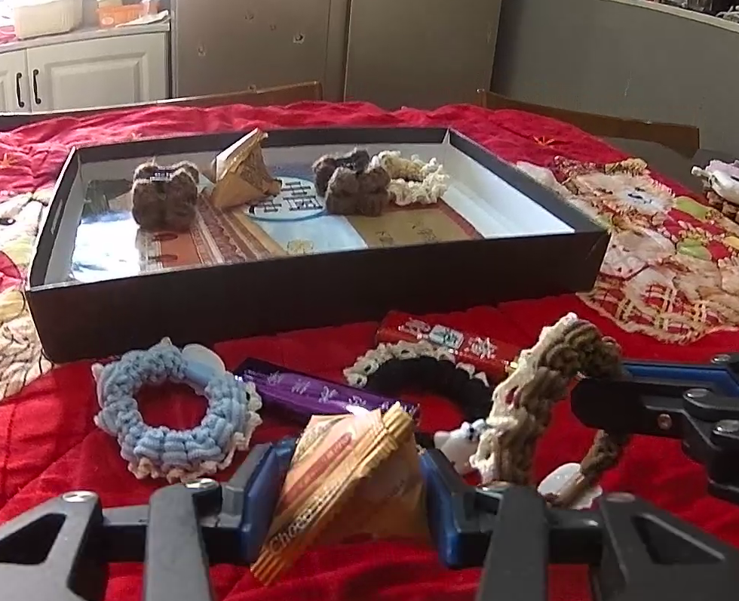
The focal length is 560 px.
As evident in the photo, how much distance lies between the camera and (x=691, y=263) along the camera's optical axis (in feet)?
1.30

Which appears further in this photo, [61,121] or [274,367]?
[61,121]

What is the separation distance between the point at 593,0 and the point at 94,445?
1.50 meters

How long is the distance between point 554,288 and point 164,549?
28.9cm

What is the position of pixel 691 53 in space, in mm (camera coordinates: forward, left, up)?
(988, -701, 539)

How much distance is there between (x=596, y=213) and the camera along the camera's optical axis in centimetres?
45.5

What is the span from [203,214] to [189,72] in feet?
3.68

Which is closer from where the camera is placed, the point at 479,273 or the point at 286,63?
the point at 479,273

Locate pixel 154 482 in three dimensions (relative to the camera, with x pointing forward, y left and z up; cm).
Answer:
(18.5, 7.8, -6.5)

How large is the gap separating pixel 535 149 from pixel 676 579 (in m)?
0.58

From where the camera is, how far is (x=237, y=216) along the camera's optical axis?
0.37m

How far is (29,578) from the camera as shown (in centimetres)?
6.0

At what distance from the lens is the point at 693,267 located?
0.39 meters

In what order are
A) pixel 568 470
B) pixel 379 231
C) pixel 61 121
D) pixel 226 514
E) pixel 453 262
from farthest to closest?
pixel 61 121 → pixel 379 231 → pixel 453 262 → pixel 568 470 → pixel 226 514

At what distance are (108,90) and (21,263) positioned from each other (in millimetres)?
1518

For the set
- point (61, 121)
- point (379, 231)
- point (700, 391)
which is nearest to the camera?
point (700, 391)

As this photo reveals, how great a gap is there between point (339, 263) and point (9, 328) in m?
0.18

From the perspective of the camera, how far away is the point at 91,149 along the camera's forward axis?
38.0cm

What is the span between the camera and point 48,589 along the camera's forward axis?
59 mm

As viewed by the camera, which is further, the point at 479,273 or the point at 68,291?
the point at 479,273

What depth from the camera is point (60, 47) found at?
141.2 centimetres

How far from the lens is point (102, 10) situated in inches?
60.62

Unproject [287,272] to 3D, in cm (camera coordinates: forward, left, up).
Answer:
(25.3, 3.7, 1.3)
